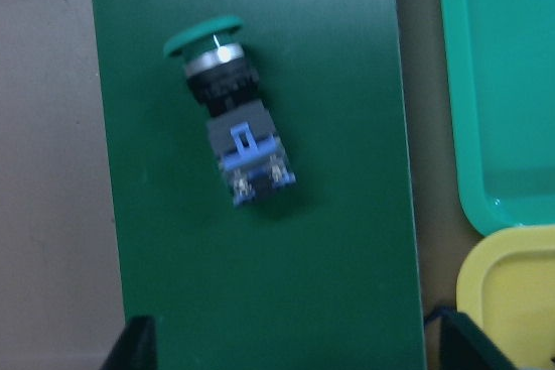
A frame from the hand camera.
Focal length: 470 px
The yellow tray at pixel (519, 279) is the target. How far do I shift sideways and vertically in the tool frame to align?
right 6.0 in and down 1.3 in

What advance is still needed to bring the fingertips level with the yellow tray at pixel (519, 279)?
approx. 5.3 in

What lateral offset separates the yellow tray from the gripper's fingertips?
right 6.0 in

